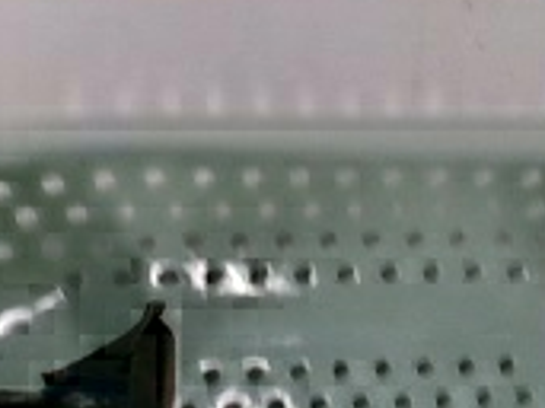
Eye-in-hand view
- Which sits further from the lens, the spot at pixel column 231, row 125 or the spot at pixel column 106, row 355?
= spot at pixel column 231, row 125
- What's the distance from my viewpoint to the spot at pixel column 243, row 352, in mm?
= 201
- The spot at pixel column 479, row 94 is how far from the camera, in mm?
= 209
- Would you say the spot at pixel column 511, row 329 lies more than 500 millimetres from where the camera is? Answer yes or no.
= No.
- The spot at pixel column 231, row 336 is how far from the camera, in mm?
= 200
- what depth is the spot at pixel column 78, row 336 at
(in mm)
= 196
